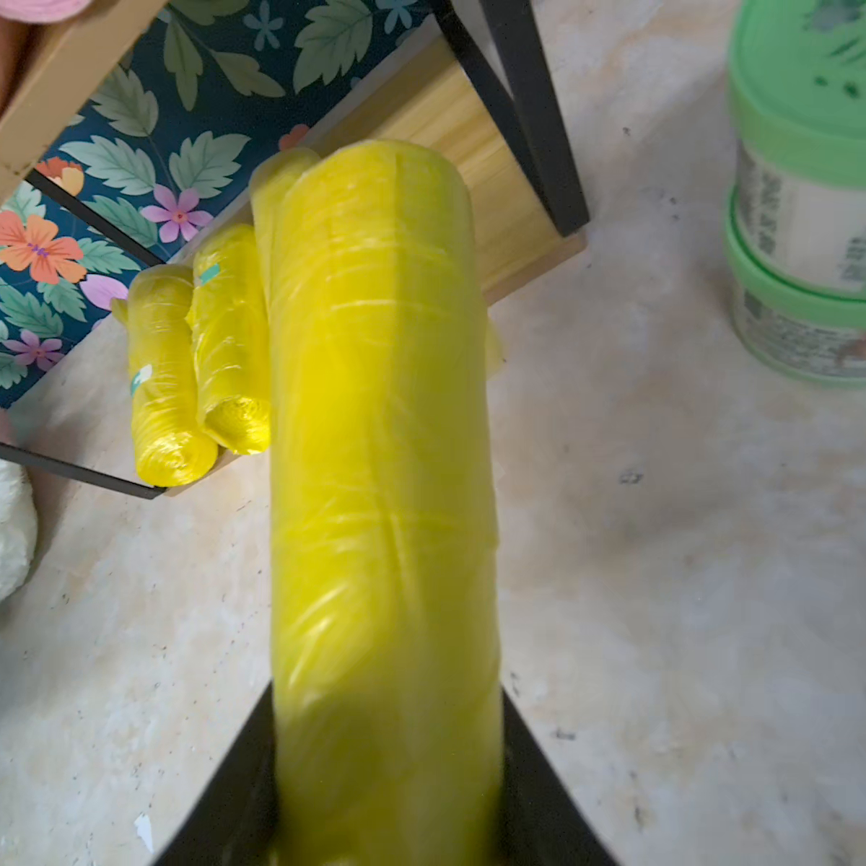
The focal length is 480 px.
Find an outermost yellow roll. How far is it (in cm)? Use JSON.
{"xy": [172, 446], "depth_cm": 27.0}
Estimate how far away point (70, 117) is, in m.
0.137
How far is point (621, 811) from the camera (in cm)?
15.0
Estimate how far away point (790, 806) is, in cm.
13.1
